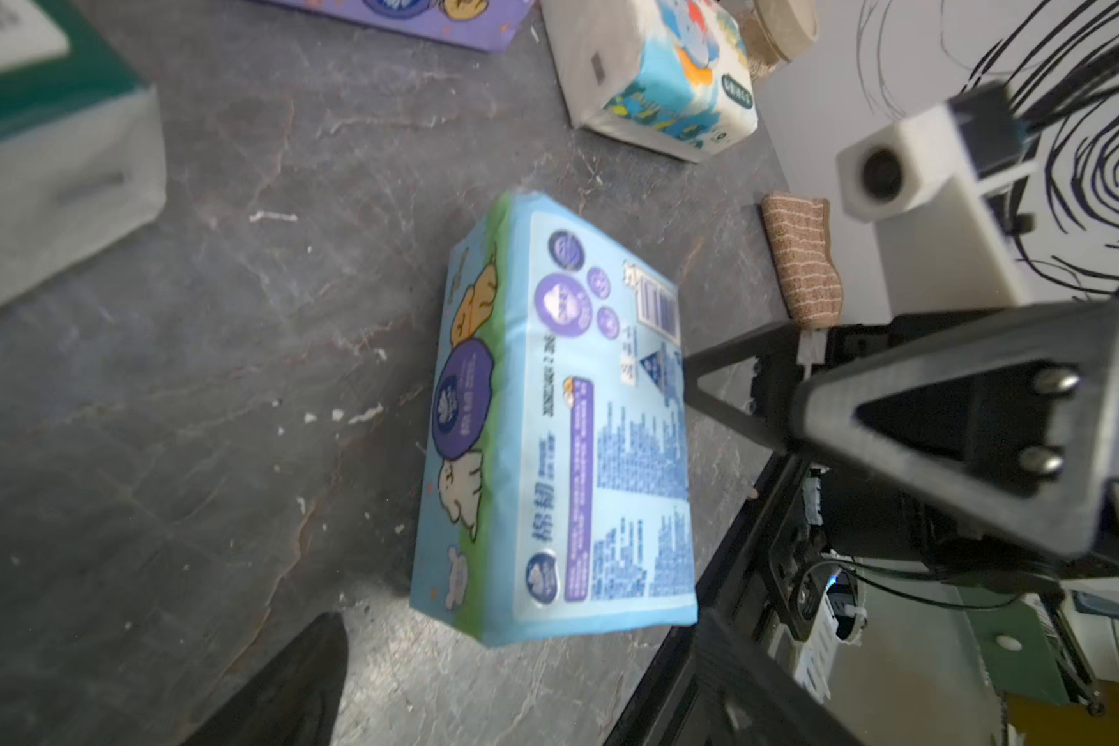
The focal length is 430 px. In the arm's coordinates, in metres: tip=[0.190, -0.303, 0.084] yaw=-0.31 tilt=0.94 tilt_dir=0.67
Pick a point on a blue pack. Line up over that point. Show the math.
Blue pack: at (555, 538)
Where the gripper would land: (449, 603)
Gap right in the picture ≈ 0.025 m
Gap up in the picture ≈ 0.016 m
Picture right, in the arm's axes = (cos(yaw), sin(yaw)) = (cos(-0.31), sin(-0.31)) = (0.952, -0.305)
Picture up, in the arm's axes = (-sin(yaw), cos(yaw)) = (0.305, 0.952)
Move = gap right × picture right + gap up × picture up = 0.025 × (0.952, -0.305) + 0.016 × (0.305, 0.952) = (0.029, 0.008) m
New position = tip + move = (0.190, -0.303) + (0.029, 0.008) = (0.219, -0.295) m
Distance to move = √(0.029² + 0.008²) = 0.030 m
Lined up already (within 0.02 m)? 0.030 ≥ 0.02, so no
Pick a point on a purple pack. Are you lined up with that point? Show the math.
Purple pack: at (478, 22)
Where the gripper would land: (449, 603)
Gap right in the picture ≈ 0.014 m
Gap up in the picture ≈ 0.238 m
Picture right, in the arm's axes = (cos(yaw), sin(yaw)) = (cos(-0.31), sin(-0.31)) = (0.952, -0.305)
Picture up, in the arm's axes = (-sin(yaw), cos(yaw)) = (0.305, 0.952)
Move = gap right × picture right + gap up × picture up = 0.014 × (0.952, -0.305) + 0.238 × (0.305, 0.952) = (0.086, 0.222) m
New position = tip + move = (0.190, -0.303) + (0.086, 0.222) = (0.276, -0.081) m
Distance to move = √(0.086² + 0.222²) = 0.238 m
Lined up (within 0.02 m)? 0.238 ≥ 0.02, so no
